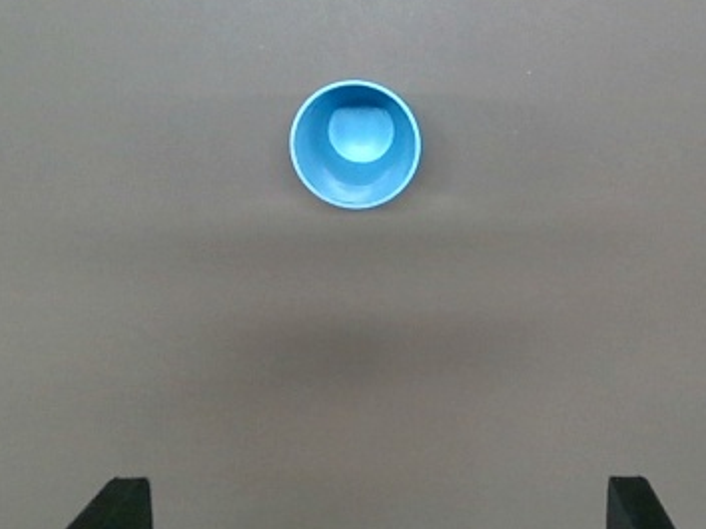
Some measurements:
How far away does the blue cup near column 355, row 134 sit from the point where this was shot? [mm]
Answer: ~561 mm
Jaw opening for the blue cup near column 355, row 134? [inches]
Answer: ~3.4 in
